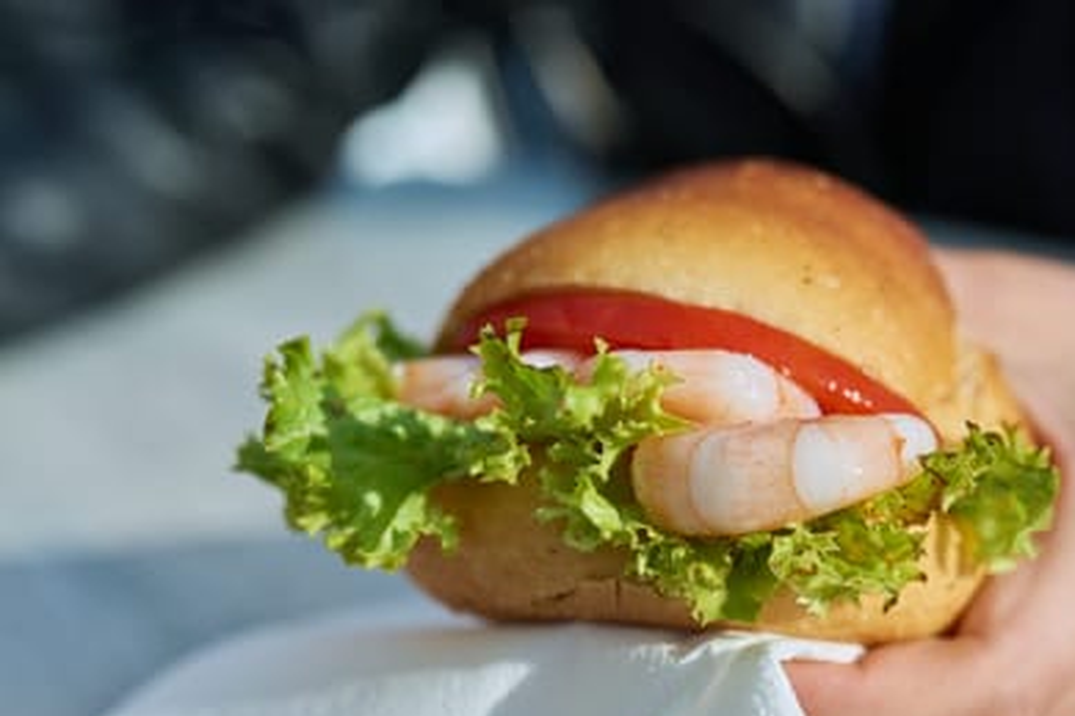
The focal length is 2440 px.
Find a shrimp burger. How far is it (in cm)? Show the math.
Pixel: (675, 421)
Edges: (244, 443), (1018, 416)
Size in the image = sqrt((1018 - 244)^2 + (443 - 416)^2) = 774 px
Real size ≈ 12.6 cm
Distance = focal length * real size / size in the image = 2440 * 12.6 / 774 = 39.7 cm
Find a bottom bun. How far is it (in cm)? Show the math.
Pixel: (598, 587)
Edges: (410, 559), (963, 609)
Size in the image = sqrt((963 - 410)^2 + (609 - 559)^2) = 555 px
Real size ≈ 9.2 cm
Distance = focal length * real size / size in the image = 2440 * 9.2 / 555 = 40.4 cm
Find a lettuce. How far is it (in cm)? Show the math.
Pixel: (584, 476)
Edges: (247, 438), (1032, 543)
Size in the image = sqrt((1032 - 247)^2 + (543 - 438)^2) = 792 px
Real size ≈ 12.6 cm
Distance = focal length * real size / size in the image = 2440 * 12.6 / 792 = 38.8 cm
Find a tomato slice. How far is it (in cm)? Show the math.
Pixel: (678, 330)
Edges: (451, 330), (916, 407)
Size in the image = sqrt((916 - 451)^2 + (407 - 330)^2) = 471 px
Real size ≈ 7.7 cm
Distance = focal length * real size / size in the image = 2440 * 7.7 / 471 = 39.9 cm
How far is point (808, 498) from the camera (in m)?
0.369
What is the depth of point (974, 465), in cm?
38.4
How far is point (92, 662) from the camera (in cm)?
51.8
